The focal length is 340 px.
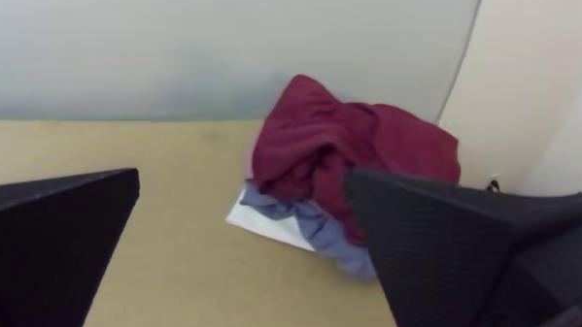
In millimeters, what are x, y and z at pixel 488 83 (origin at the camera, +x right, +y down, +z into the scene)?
(562, -189, 803)

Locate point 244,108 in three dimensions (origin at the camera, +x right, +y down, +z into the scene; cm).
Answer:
(-9.3, -11.0, 65.5)

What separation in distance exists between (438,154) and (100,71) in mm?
556

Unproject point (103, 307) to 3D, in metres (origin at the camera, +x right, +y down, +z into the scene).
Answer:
(-0.209, 0.184, 0.325)

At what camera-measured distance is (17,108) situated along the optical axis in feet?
1.66

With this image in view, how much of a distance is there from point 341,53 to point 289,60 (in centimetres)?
10.8

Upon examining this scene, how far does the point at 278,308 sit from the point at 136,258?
0.605 ft

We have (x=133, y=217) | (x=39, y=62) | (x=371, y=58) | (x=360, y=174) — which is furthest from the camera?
(x=371, y=58)

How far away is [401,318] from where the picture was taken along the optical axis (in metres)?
0.08

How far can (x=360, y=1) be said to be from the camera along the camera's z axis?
55.0 cm

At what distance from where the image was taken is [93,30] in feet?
1.50

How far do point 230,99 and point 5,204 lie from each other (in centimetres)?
60.6

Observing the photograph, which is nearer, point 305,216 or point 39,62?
point 305,216

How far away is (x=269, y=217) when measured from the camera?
1.409 feet

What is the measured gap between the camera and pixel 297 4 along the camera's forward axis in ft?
1.72

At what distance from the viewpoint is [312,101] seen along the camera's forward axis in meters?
0.39

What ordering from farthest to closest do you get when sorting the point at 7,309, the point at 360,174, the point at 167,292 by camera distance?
the point at 167,292 > the point at 360,174 > the point at 7,309

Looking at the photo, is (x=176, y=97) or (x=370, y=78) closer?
(x=176, y=97)

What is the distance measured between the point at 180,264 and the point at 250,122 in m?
0.30

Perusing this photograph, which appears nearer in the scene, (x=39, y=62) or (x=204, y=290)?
(x=204, y=290)

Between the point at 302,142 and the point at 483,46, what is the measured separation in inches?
25.43

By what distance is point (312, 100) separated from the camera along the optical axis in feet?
1.27

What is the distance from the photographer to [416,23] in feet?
2.01
